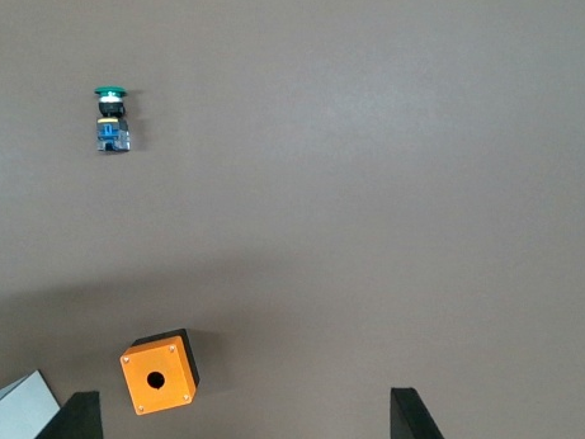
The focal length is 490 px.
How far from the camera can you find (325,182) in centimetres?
63.8

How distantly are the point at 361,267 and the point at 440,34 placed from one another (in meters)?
0.31

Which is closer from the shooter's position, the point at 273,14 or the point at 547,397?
the point at 273,14

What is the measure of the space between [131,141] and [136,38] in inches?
5.13

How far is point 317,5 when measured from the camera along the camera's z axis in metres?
0.62

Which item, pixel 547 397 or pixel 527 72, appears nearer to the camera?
pixel 527 72

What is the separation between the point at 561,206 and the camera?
645 millimetres

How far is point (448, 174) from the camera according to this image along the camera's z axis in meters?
0.64

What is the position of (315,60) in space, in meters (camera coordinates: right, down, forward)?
(0.029, -0.202, 0.623)

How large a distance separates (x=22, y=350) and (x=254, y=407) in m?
0.33

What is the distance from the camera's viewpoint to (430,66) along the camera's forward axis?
0.63m

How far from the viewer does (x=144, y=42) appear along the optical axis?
2.025 feet

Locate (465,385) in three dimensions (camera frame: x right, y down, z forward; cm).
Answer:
(23.3, 22.4, 66.7)

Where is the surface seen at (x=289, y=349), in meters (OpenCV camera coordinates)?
(-0.004, 0.174, 0.659)

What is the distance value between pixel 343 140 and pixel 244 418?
0.40m

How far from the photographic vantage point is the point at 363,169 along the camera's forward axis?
0.64 meters

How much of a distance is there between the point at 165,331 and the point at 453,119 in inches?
18.44

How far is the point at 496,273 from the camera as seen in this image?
653mm

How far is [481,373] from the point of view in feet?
2.19

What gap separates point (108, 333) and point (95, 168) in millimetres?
221
